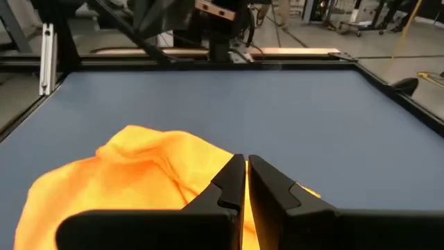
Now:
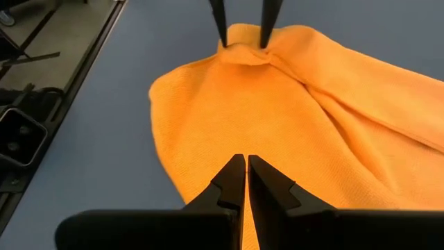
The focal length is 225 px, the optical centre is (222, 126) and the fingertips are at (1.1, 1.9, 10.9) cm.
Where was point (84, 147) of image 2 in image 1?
out of view
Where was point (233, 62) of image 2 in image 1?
[120, 158]
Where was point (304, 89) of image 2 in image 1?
[175, 185]
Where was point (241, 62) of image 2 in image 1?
[126, 159]
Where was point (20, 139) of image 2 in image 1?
out of view
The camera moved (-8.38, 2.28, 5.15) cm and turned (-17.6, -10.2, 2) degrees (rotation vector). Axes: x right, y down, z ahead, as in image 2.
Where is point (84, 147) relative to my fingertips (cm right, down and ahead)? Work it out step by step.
Same point in image 1: out of view, so can't triangulate
Depth by eye ≈ 23.8 cm
Right of the camera ≈ -14.8 cm
Down from the camera ≈ 2.3 cm
Offset = (right, down, depth) - fingertips = (-14.8, 2.3, 23.8) - (1.1, 1.9, 10.9) = (-15.9, 0.4, 12.9) cm
Between the fingers? no
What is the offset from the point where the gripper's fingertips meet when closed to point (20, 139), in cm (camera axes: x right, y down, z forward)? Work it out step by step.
Same point in image 1: out of view, so can't triangulate
Depth by eye ≈ 22.2 cm
Right of the camera ≈ -20.2 cm
Down from the camera ≈ 1.3 cm
Offset = (right, down, depth) - fingertips = (-20.2, 1.3, 22.2) - (1.1, 1.9, 10.9) = (-21.3, -0.6, 11.3) cm
Between the fingers? no
